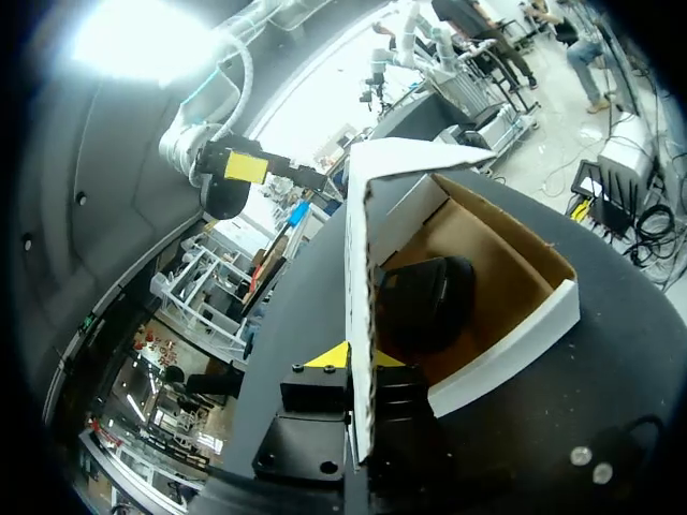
[INFO] measured depth of the dark metal phone stand at pixel 421,303 (centimetres): 16.3
[INFO] est. distance the surface at 184,234 to the dark metal phone stand at pixel 421,303 (centimetres): 462.2
[INFO] the surface at 399,209 or the surface at 181,214 in front: surface at 399,209
[INFO] deeper of the surface at 463,101 and the surface at 184,234: surface at 184,234
